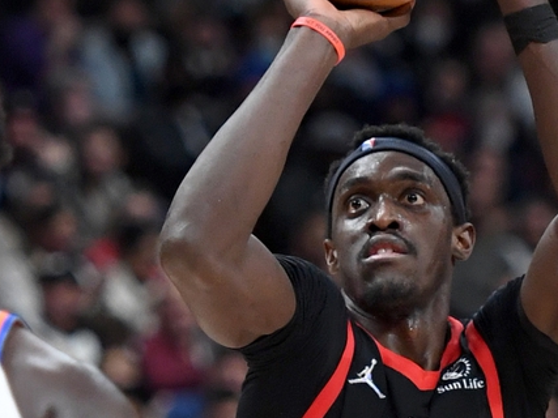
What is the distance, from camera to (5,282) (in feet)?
68.9

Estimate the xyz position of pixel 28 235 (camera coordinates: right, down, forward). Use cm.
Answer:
(-150, 16, 2212)

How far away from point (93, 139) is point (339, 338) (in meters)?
15.7

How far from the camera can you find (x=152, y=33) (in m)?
27.5

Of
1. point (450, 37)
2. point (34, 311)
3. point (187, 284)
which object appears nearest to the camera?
point (187, 284)

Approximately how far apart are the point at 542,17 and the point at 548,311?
66 cm

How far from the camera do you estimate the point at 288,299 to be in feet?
24.6

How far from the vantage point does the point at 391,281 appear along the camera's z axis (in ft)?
26.4

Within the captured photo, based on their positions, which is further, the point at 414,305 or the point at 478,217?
the point at 478,217

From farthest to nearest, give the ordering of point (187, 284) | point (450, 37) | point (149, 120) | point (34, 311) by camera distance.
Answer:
1. point (450, 37)
2. point (149, 120)
3. point (34, 311)
4. point (187, 284)

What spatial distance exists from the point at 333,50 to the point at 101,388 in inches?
82.2

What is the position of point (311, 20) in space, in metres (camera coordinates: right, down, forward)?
(0.07, -0.40, 7.78)

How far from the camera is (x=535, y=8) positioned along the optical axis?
8162 millimetres

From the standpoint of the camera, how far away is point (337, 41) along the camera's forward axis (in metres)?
7.73

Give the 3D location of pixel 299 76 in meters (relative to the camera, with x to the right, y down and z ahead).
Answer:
(0.04, -0.27, 7.45)

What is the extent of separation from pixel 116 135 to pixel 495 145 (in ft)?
15.0

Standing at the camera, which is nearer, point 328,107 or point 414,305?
point 414,305

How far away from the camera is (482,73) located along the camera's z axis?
101 feet

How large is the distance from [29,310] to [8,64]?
472 centimetres

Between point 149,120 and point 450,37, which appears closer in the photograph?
point 149,120

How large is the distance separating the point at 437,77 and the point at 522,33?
21.7 m

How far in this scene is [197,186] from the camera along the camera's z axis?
7243 mm

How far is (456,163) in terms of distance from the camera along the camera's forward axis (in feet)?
28.8
